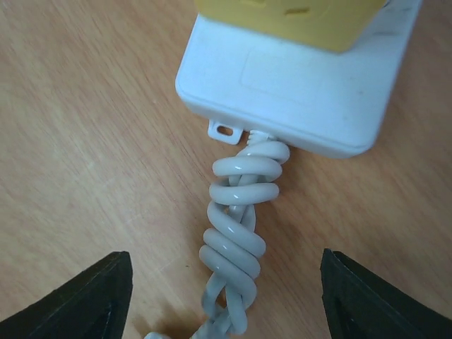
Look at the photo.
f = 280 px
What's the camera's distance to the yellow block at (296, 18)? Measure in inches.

Looks like 3.4 in.

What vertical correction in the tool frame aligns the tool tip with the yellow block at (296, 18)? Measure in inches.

Roughly 3.0 in up.

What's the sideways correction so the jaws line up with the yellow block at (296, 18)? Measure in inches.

About 0.9 in right.

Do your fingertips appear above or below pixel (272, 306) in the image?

In the image, the fingertips are above pixel (272, 306).

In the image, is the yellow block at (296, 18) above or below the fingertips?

The yellow block at (296, 18) appears above the fingertips in the image.

